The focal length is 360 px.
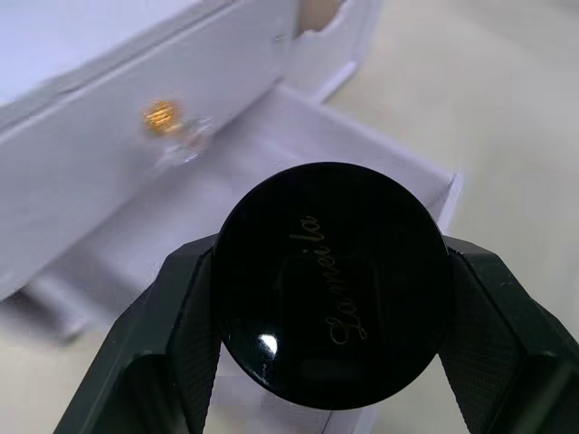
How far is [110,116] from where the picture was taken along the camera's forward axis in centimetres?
10.5

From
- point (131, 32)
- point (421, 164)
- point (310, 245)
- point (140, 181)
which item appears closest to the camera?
point (310, 245)

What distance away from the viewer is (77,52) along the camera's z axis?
3.77 inches

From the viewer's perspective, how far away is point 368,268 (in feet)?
0.254

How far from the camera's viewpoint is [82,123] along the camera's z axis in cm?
9.8

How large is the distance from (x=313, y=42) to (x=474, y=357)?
0.189m

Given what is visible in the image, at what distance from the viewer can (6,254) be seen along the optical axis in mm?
101

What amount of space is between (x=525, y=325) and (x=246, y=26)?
0.422 feet

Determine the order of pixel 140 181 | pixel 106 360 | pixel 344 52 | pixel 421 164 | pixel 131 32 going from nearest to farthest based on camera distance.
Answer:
pixel 106 360 → pixel 131 32 → pixel 140 181 → pixel 421 164 → pixel 344 52

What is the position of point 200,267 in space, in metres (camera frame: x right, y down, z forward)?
(-0.019, 0.011, 0.074)

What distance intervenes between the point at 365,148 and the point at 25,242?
149 millimetres

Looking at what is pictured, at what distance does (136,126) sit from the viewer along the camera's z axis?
0.115m

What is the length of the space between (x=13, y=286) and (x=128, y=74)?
75 mm

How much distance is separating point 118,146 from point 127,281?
75 millimetres

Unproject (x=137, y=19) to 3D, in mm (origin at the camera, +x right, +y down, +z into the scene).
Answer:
(-46, -59, 106)

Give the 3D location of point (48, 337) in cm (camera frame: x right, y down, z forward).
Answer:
(-9.6, 4.9, 13.9)

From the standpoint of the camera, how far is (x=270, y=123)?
8.01 inches

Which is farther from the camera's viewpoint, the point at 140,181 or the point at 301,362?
the point at 140,181

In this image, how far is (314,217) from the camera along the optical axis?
80mm

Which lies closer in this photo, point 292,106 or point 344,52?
point 292,106

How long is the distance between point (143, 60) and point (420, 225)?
0.295 ft

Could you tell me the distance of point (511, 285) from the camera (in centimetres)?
6.6

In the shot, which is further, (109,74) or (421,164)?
(421,164)
